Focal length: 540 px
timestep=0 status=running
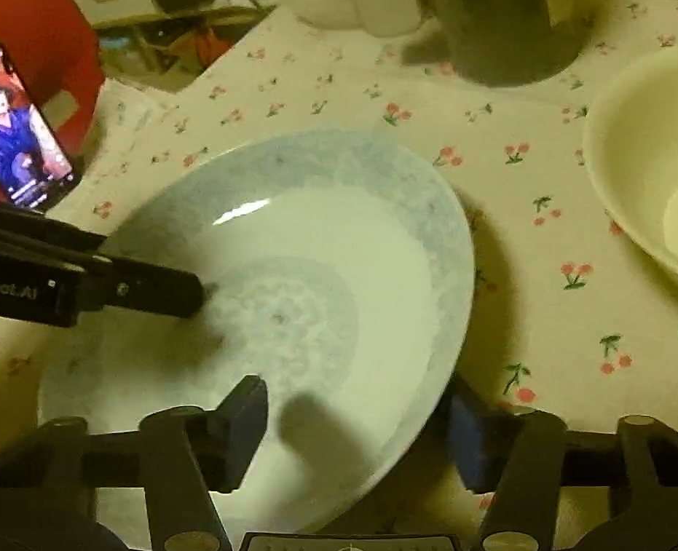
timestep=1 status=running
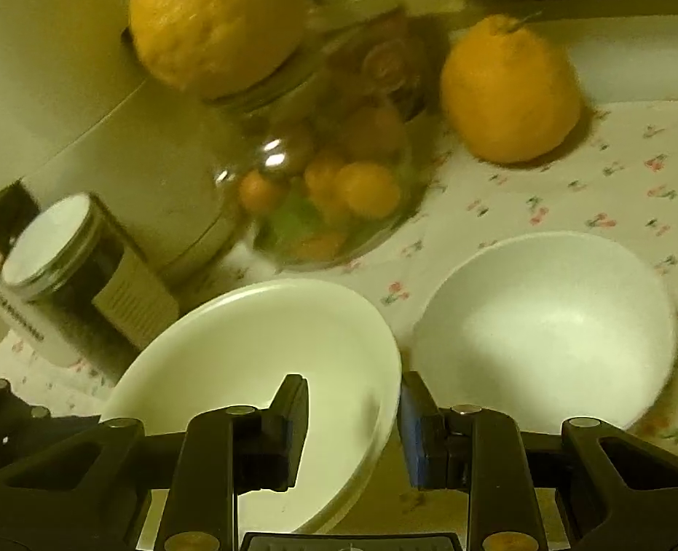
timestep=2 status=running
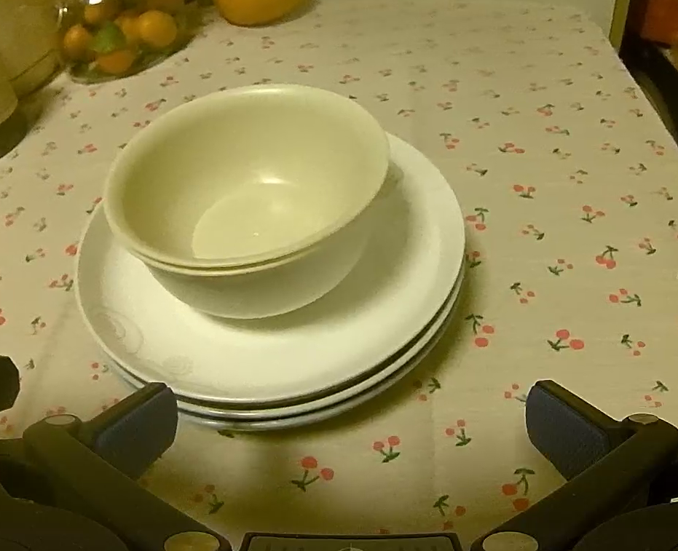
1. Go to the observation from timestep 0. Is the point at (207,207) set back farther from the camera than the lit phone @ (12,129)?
no
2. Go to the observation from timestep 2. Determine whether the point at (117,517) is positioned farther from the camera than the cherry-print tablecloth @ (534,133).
no
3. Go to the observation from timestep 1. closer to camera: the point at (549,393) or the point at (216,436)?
The point at (216,436) is in front.
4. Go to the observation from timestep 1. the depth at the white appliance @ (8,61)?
It's 10.2 inches away.
